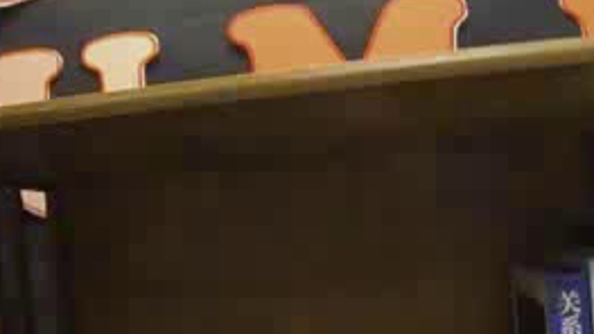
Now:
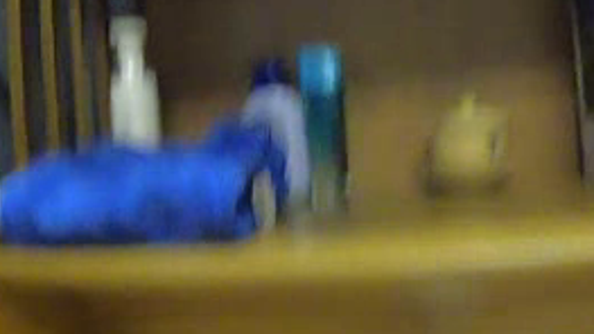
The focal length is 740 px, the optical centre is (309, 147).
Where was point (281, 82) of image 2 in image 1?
out of view
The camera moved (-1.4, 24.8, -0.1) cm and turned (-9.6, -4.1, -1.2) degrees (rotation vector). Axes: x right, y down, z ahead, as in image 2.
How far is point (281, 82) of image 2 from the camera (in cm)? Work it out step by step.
In image 1: out of view, so can't triangulate
Estimated depth ≈ 70.2 cm
